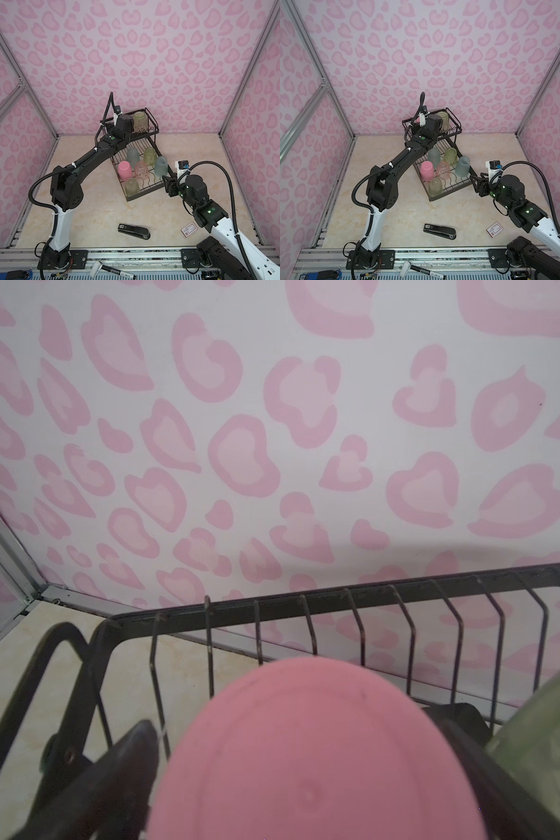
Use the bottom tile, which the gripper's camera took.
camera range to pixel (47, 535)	46cm
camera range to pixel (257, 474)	30cm
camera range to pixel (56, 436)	34cm
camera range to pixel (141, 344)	26cm
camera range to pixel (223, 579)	40cm
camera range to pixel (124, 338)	26cm
